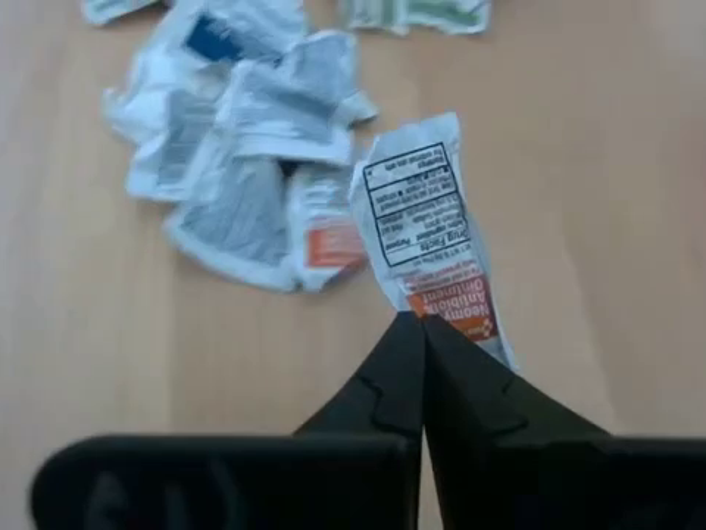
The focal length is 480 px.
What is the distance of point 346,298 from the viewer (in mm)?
172

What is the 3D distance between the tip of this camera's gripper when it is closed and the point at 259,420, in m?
0.071

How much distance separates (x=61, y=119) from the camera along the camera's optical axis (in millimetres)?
202

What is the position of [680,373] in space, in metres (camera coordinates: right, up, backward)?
(0.115, -0.038, -0.163)

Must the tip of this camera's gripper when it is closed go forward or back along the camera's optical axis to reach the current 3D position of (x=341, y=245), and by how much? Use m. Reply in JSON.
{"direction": "forward", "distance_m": 0.061}

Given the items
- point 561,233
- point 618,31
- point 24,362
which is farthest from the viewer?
point 618,31

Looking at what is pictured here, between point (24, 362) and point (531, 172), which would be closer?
point (24, 362)

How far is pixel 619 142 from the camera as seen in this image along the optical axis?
0.203 m

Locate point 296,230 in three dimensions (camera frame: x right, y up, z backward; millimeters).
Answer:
(-20, 12, -170)

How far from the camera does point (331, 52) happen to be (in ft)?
0.664

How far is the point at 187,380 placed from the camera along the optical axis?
159 millimetres

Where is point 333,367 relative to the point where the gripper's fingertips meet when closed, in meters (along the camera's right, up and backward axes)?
(-0.021, -0.016, -0.053)

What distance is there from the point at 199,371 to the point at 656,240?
7.07 inches

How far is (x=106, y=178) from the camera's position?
0.191 meters

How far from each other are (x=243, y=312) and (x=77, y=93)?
0.126 metres

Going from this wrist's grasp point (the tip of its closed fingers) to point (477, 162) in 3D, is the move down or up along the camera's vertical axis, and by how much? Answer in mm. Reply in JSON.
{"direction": "up", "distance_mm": 60}

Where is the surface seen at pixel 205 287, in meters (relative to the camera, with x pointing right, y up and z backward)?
(-0.053, -0.008, -0.174)

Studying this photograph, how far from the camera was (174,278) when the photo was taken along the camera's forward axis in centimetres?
17.5

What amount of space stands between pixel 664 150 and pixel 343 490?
0.225 metres

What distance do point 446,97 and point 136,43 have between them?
5.51 inches

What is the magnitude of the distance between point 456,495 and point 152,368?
0.119 meters

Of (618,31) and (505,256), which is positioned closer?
(505,256)

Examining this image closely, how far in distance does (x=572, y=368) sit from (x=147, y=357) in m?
0.145

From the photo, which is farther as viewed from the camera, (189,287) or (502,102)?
(502,102)

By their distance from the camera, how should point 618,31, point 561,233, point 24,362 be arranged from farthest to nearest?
point 618,31 > point 561,233 > point 24,362

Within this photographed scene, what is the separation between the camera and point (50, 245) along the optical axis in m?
0.179

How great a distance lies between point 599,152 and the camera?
0.658 feet
